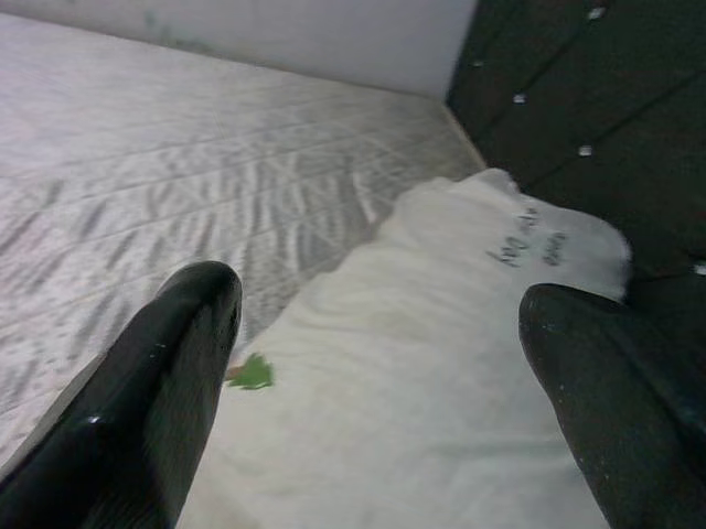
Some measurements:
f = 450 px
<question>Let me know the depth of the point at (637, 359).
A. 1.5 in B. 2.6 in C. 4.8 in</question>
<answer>B. 2.6 in</answer>
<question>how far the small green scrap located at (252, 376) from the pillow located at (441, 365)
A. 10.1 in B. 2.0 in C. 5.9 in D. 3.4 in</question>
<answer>C. 5.9 in</answer>
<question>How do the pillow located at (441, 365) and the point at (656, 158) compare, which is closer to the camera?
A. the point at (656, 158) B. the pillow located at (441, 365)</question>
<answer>B. the pillow located at (441, 365)</answer>
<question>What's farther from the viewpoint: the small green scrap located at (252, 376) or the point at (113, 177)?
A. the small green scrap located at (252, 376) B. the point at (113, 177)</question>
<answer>B. the point at (113, 177)</answer>
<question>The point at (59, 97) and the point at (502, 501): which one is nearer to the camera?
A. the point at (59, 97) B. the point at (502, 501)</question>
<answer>B. the point at (502, 501)</answer>
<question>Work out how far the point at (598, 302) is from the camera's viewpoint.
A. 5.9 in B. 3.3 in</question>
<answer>B. 3.3 in</answer>
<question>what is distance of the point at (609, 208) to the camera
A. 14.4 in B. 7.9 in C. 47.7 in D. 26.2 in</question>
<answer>D. 26.2 in</answer>
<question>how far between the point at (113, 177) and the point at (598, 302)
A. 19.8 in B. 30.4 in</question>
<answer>B. 30.4 in</answer>
